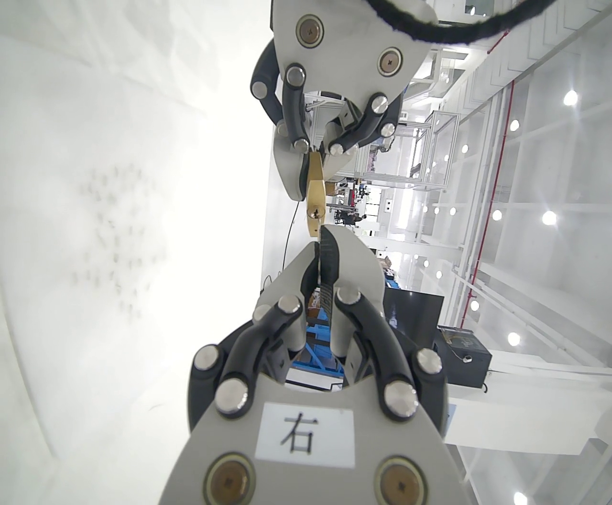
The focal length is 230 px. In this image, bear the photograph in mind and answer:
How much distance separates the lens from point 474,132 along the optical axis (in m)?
6.510

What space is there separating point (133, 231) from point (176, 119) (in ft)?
0.406

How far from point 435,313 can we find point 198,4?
2.537 metres

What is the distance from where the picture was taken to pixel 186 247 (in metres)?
0.273

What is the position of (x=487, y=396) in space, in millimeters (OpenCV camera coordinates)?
(2385, 2082, 2872)

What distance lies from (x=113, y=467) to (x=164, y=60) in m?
0.414

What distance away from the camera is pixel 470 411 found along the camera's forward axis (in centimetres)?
277.7

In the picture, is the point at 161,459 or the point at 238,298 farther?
the point at 238,298

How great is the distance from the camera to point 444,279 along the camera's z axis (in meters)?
6.811

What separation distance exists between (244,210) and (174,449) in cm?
37.9

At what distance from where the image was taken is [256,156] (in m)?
0.410

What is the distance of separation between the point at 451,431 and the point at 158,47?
4304 millimetres

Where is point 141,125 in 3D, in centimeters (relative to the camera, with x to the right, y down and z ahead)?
(-15.2, -10.5, 19.0)

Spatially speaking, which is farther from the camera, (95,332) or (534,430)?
(534,430)

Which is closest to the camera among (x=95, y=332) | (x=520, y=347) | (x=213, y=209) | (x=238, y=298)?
(x=95, y=332)

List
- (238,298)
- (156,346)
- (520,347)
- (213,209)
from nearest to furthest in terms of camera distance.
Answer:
(156,346)
(213,209)
(238,298)
(520,347)

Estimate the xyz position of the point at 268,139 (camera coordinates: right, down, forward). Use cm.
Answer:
(-8.3, -20.4, 44.2)

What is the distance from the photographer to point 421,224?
691.0cm

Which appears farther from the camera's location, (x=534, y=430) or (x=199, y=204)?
(x=534, y=430)

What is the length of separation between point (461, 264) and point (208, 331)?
730.1 centimetres

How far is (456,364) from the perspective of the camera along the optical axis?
299.1 cm

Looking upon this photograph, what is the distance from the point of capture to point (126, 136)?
0.588 feet

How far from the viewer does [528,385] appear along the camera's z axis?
3.152 meters
